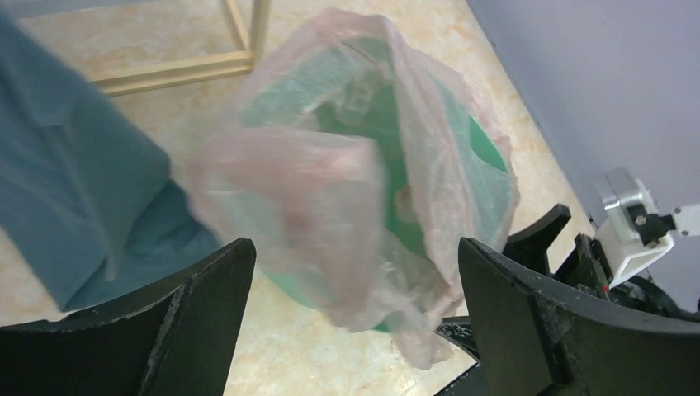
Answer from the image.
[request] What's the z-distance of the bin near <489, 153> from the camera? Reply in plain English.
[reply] Relative to the camera, the bin near <489, 153> sits at a depth of 32.0 centimetres.
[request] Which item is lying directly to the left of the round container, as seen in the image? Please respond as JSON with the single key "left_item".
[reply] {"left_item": "blue cloth"}
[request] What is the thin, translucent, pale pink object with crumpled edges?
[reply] It is a plastic bag.
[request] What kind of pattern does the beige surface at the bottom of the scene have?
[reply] Mottled, marble-like pattern
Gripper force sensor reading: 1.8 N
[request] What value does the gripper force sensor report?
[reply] The gripper force sensor reports 1.8 N.
